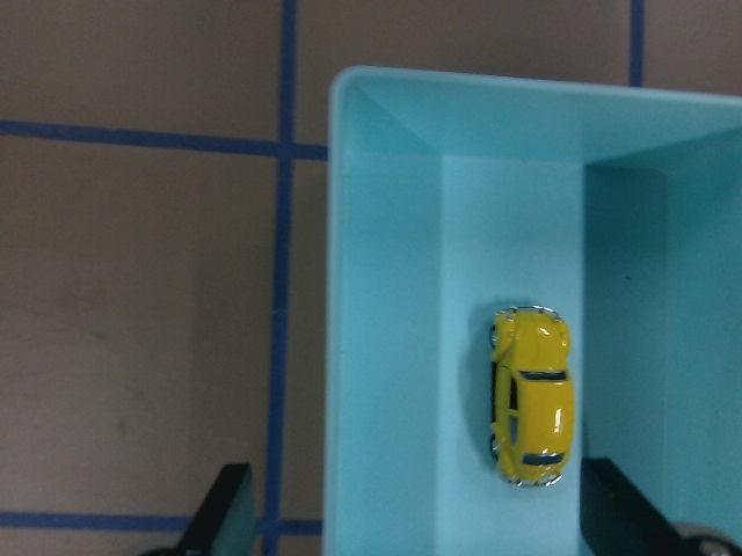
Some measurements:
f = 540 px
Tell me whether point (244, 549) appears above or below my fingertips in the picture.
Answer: Below
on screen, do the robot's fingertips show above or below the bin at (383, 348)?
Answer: Below
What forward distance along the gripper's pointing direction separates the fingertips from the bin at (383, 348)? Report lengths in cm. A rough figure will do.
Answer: 18 centimeters
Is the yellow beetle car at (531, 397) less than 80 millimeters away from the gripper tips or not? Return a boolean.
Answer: False
